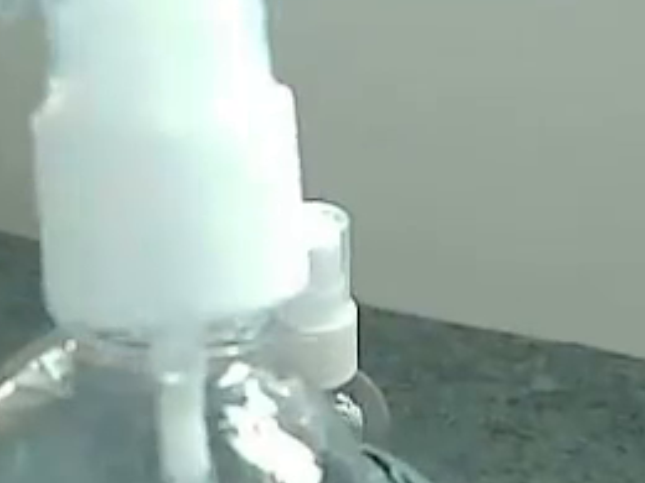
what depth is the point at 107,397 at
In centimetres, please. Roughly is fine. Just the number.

10

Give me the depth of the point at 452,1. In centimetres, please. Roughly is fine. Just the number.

44

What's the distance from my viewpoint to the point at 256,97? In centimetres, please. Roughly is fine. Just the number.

10

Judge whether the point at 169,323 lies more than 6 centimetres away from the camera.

yes

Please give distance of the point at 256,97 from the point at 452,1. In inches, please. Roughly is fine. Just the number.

14

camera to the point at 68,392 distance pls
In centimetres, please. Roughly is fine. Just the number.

10

